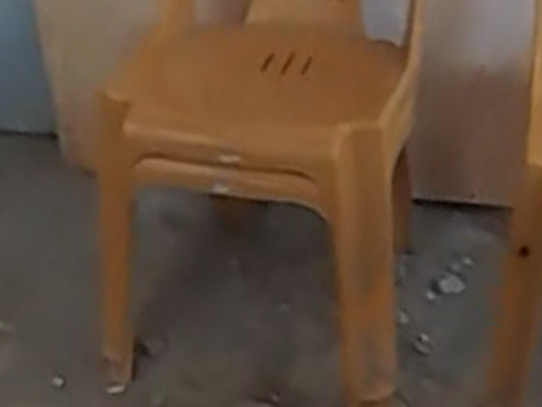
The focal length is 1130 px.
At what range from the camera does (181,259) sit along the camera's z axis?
2098mm

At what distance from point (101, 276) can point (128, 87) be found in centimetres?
31.5

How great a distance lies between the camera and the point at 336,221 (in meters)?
1.536

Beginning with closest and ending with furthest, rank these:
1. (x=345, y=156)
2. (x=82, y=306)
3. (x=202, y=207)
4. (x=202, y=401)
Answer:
1. (x=345, y=156)
2. (x=202, y=401)
3. (x=82, y=306)
4. (x=202, y=207)

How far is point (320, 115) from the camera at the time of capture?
156.4cm

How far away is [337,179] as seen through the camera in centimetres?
150.0

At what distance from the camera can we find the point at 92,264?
1.926m

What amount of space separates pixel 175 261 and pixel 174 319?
10.6cm

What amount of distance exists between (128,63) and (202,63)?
0.474 ft

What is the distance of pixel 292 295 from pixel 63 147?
0.497 metres

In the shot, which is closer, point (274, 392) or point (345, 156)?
point (345, 156)

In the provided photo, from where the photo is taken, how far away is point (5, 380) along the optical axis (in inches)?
71.41

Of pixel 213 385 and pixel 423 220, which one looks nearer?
pixel 213 385

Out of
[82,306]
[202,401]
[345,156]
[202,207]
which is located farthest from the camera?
[202,207]

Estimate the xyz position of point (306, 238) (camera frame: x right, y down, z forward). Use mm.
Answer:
(60, 59, 1898)

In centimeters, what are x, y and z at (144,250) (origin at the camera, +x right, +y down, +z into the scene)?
(-23.4, 8.5, 213.7)

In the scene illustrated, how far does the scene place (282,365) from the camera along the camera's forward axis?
1932 mm

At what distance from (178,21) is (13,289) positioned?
1.733ft

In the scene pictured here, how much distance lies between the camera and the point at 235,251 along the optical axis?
2.032 meters

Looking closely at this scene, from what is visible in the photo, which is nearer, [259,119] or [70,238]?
[259,119]

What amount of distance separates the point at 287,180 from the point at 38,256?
58.0 cm

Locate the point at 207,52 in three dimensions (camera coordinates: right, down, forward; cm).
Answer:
(-10.2, -24.0, 179.9)

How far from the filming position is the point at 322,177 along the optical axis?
59.92 inches
